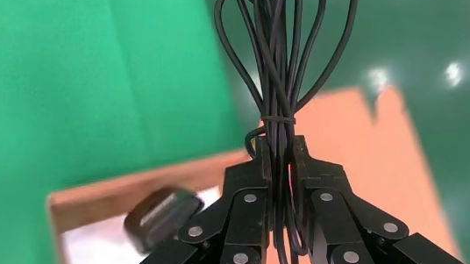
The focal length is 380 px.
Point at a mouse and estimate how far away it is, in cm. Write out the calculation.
Location: (161, 216)
Opposite edges: (130, 239), (193, 191)
Apparent size = √((193 - 130)² + (239 - 191)²) = 79 px
True size ≈ 6.4 cm
Depth = focal length · true size / apparent size = 380 · 6.4 / 79 = 30.8 cm
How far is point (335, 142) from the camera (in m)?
0.40
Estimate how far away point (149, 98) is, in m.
0.39
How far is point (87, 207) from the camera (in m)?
0.31
